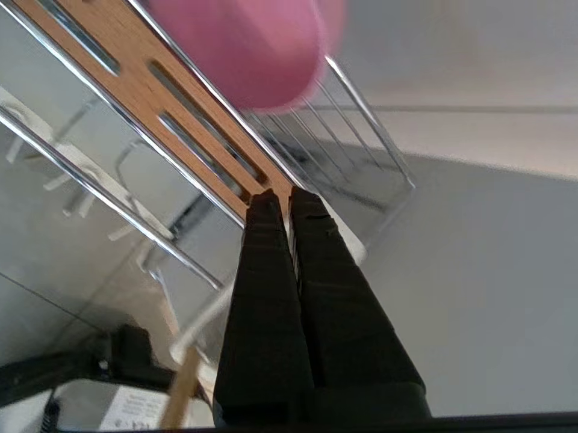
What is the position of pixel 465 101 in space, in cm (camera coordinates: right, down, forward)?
(17.2, -11.3, 40.3)

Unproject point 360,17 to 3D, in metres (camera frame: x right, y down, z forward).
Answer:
(0.073, -0.206, 0.416)

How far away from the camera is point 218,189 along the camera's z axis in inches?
10.51

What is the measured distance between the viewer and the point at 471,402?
22.2 cm

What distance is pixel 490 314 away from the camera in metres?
0.248

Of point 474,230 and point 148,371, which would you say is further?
point 148,371

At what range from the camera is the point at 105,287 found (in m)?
0.830

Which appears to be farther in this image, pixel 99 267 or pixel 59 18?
pixel 99 267

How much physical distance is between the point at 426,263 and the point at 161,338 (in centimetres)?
79.1

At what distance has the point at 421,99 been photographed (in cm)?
44.6

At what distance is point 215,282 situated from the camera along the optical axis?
290 millimetres

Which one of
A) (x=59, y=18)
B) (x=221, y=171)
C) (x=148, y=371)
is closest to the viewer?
(x=59, y=18)

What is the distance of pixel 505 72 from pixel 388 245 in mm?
177

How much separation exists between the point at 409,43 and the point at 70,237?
713mm

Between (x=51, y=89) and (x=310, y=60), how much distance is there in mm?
515

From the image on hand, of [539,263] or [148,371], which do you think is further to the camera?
[148,371]

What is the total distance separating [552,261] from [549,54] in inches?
6.36

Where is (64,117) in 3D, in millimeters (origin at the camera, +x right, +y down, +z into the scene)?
(-352, -155, 584)

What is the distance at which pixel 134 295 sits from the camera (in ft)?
2.830

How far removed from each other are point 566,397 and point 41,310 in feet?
2.904

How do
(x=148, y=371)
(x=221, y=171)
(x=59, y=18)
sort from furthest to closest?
(x=148, y=371), (x=221, y=171), (x=59, y=18)

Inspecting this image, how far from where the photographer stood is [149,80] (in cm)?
23.3

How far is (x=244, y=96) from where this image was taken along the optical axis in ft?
0.862
